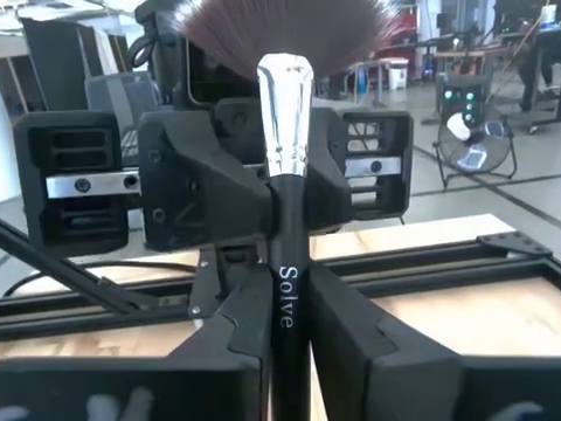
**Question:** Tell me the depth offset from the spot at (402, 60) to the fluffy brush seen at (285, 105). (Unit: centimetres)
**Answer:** Roughly -397.4cm.

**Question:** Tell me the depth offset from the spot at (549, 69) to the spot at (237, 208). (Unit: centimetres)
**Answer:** Roughly -378.3cm.

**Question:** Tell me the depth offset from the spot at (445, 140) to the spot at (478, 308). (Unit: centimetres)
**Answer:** Roughly -264.9cm.

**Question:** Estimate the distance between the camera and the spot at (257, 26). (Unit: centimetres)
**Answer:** Roughly 11.2cm.

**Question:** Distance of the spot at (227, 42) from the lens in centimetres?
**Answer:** Roughly 11.6cm.

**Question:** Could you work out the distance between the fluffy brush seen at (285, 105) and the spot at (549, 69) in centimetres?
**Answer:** Roughly 480.8cm.

